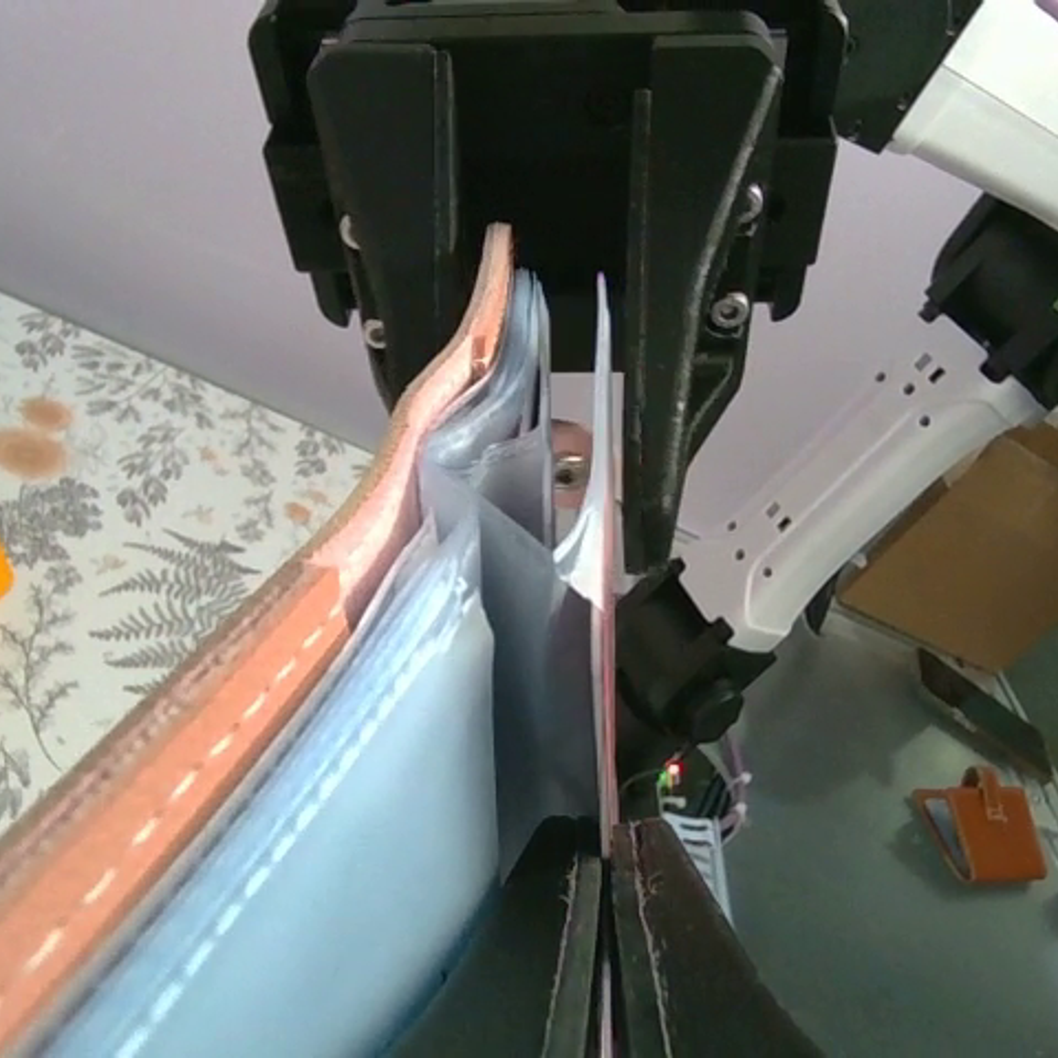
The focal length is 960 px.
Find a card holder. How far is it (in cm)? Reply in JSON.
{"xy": [979, 816], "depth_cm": 74.8}
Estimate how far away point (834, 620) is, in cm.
94.5
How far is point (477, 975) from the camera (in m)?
0.06
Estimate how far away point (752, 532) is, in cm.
51.1
